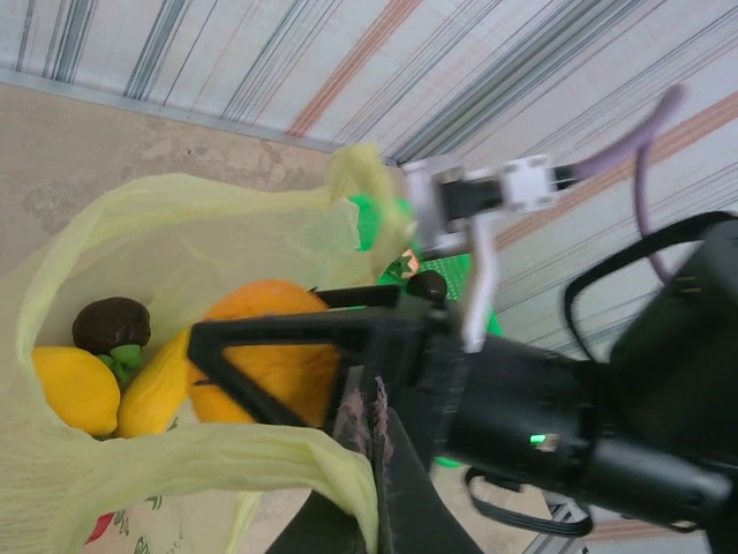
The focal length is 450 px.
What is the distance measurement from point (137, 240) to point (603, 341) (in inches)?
27.94

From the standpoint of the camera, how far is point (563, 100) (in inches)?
30.40

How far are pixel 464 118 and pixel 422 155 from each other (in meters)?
0.12

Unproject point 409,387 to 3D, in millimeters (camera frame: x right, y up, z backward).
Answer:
(15, -38, -152)

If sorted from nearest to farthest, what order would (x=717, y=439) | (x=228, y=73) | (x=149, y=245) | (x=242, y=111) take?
(x=717, y=439), (x=149, y=245), (x=228, y=73), (x=242, y=111)

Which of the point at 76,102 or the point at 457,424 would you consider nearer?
the point at 457,424

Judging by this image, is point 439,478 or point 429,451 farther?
point 439,478

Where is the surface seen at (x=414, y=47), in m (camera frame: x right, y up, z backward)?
(0.078, 0.352, -0.696)

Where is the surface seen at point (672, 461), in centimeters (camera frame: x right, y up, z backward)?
(11.2, -6.8, -16.1)

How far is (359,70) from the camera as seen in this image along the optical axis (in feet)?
2.29

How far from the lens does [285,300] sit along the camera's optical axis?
0.638ft

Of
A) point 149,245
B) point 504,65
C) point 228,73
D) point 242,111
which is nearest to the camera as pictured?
point 149,245

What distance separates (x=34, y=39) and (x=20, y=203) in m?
0.20

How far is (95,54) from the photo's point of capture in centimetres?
51.5

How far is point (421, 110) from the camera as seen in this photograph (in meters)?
0.85

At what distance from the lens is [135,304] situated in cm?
39.8

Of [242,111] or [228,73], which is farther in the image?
[242,111]

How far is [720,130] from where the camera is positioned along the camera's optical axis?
2.081 feet

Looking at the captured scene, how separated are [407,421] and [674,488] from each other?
10.1 cm

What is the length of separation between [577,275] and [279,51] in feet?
1.94

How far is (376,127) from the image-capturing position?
85.3cm

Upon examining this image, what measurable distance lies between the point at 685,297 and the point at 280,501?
42.8 centimetres

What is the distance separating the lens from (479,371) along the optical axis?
170 mm
